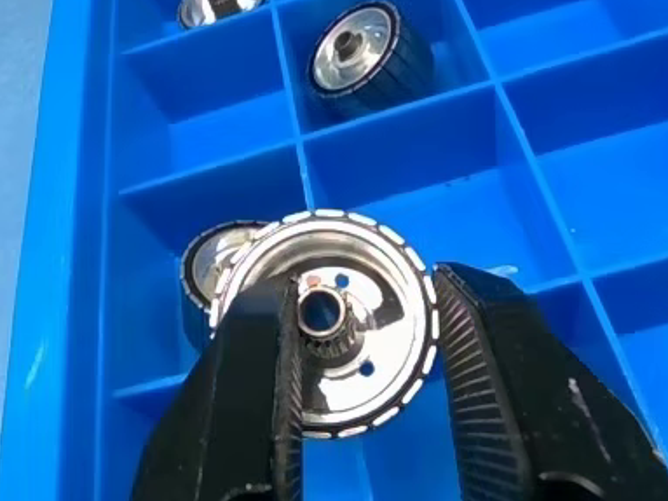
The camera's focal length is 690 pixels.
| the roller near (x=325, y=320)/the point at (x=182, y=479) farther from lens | roller near (x=325, y=320) |
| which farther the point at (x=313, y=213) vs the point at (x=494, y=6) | point at (x=494, y=6) |
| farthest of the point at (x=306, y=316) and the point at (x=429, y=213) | point at (x=429, y=213) |
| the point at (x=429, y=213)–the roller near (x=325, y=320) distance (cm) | 8.7 |
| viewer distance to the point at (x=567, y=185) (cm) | 18.6 |
